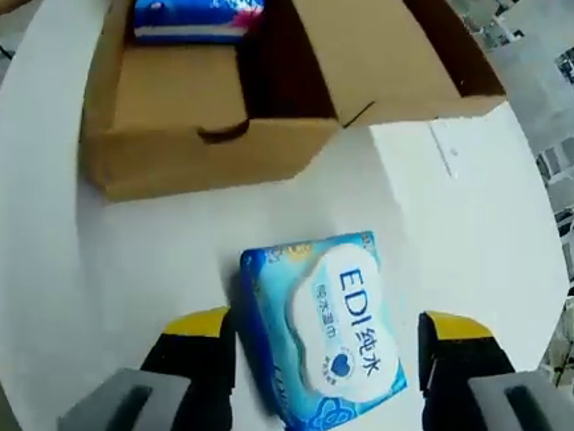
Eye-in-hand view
<question>Can you see whether the small white tag located at <443, 147> or the surface at <334, 419> is farther from the camera?</question>
<answer>It's the small white tag located at <443, 147>.</answer>
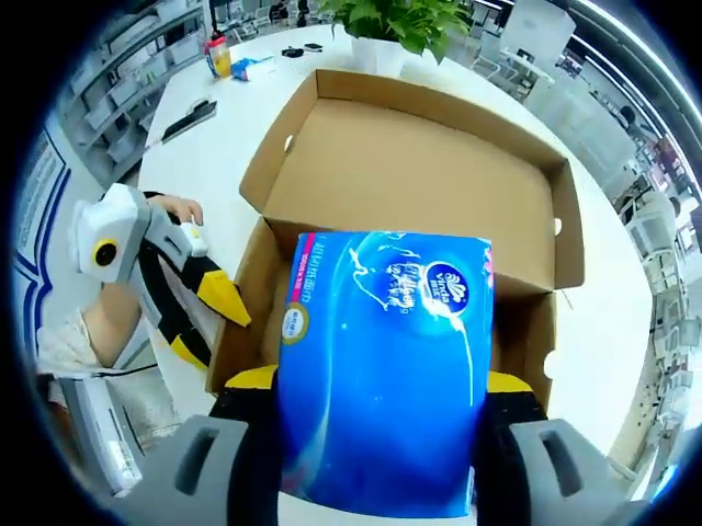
<question>Can you see whether the open shoe box located at <428, 164> or the blue tissue pack located at <384, 373> is farther from the camera?</question>
<answer>It's the open shoe box.</answer>
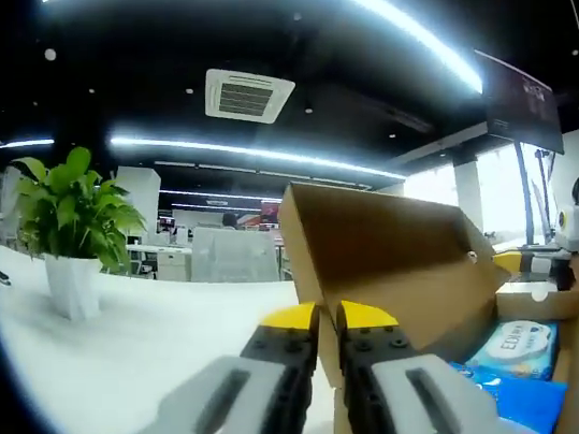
<question>Can you see whether the surface at <146, 163> or the brown cardboard lid located at <388, 256> is farther from the camera?</question>
<answer>It's the surface at <146, 163>.</answer>
